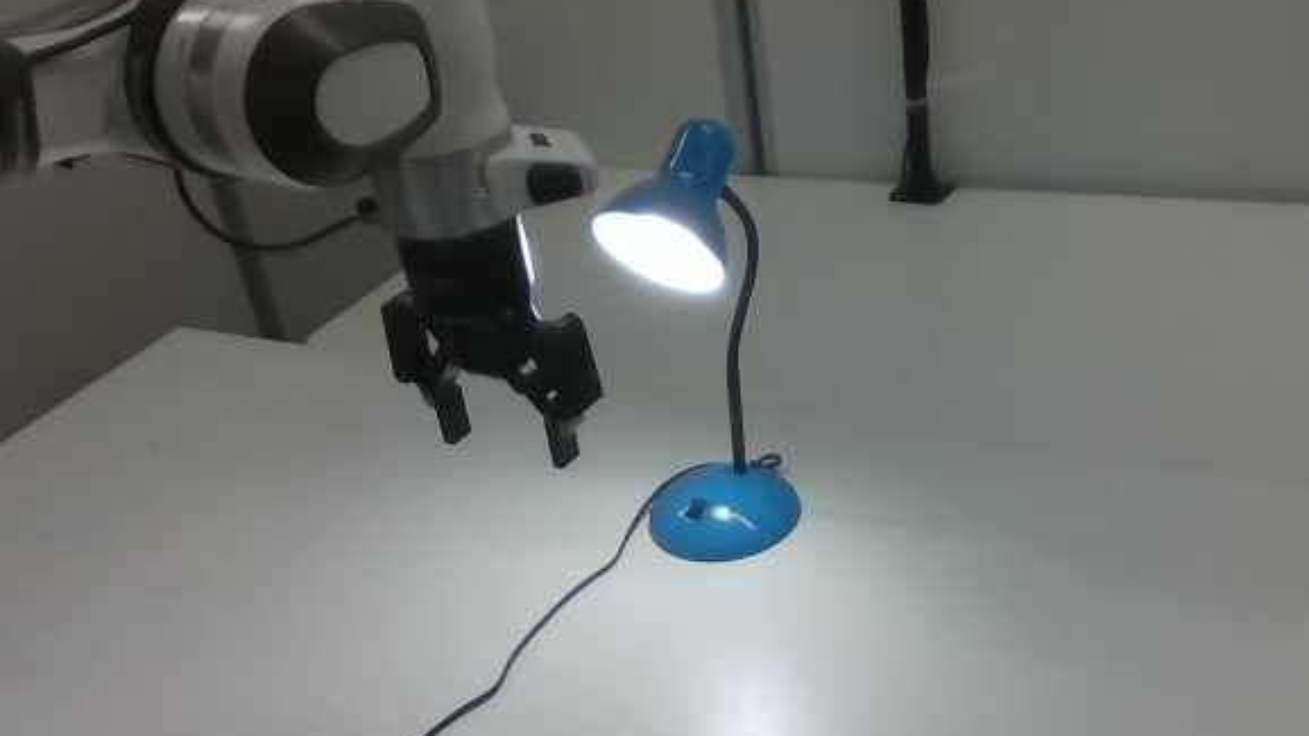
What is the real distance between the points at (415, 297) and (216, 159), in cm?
15.3
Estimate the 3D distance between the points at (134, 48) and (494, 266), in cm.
21.8
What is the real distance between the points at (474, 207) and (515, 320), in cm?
7.9
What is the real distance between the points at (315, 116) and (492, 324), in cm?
19.9
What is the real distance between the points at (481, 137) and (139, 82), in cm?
17.7
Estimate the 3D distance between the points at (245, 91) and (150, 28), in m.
0.088
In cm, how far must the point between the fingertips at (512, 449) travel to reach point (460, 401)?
5.1
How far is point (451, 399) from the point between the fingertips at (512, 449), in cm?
5.3
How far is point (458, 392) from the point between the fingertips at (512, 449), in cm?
5.4
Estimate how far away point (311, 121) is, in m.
0.666
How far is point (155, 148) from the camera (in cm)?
72.8
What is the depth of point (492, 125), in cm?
77.2
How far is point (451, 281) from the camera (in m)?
0.803
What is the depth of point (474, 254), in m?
0.798
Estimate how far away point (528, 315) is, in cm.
84.0
